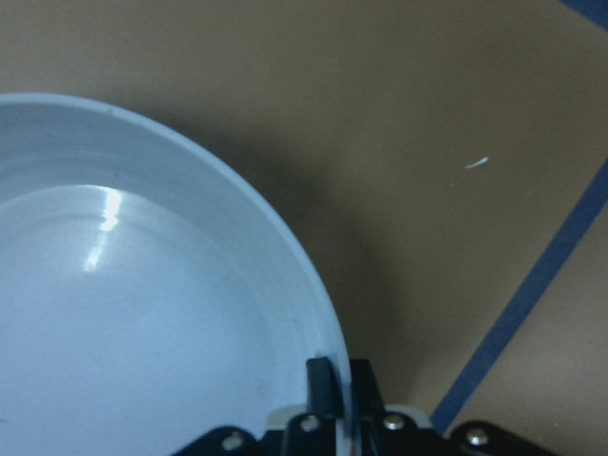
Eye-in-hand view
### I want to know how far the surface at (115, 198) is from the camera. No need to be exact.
From the lens, the surface at (115, 198) is about 18 cm away.

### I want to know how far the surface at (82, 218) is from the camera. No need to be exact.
From the lens, the surface at (82, 218) is about 18 cm away.

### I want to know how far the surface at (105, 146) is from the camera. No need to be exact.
From the lens, the surface at (105, 146) is about 16 cm away.

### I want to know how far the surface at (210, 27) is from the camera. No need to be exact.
From the lens, the surface at (210, 27) is about 15 cm away.

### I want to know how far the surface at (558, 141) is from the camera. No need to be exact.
From the lens, the surface at (558, 141) is about 16 cm away.

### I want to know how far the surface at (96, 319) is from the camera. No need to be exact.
From the lens, the surface at (96, 319) is about 18 cm away.

